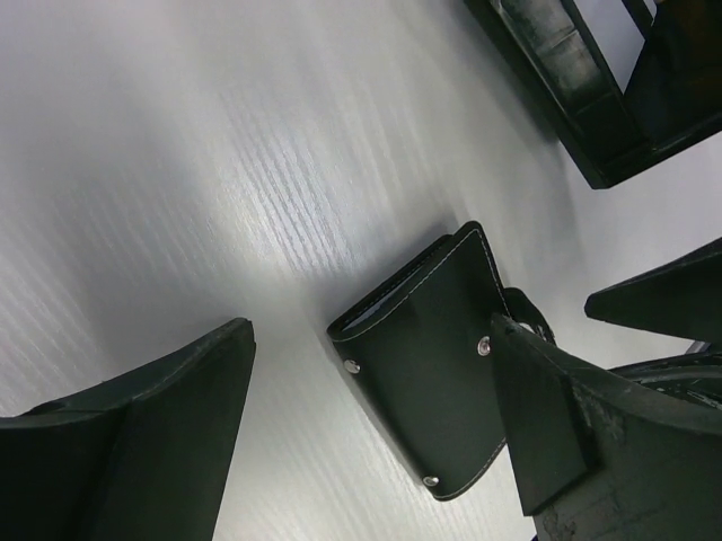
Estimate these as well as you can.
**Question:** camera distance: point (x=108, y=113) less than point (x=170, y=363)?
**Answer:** No

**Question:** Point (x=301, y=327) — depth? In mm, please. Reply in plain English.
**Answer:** Roughly 164 mm from the viewpoint.

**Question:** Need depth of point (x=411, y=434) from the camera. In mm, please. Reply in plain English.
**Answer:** It's 183 mm away.

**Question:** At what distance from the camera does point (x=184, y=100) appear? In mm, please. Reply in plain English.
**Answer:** It's roughly 132 mm from the lens.

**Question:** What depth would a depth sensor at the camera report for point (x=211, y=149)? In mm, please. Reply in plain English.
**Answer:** Depth: 138 mm.

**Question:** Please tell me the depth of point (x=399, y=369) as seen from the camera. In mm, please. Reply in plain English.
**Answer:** Around 173 mm.

